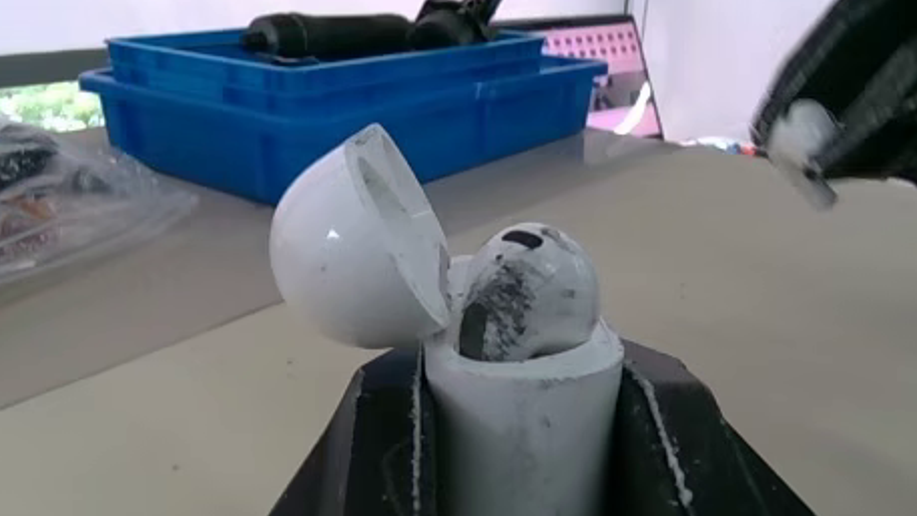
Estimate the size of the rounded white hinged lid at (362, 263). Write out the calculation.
Real span ≈ 2.0 cm
Opposite edges: (313, 163), (402, 343)
Span in the image = √((402 − 313)² + (343 − 163)²) = 201 px
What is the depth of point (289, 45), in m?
0.579
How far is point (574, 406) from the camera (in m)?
0.074
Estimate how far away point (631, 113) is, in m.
1.203
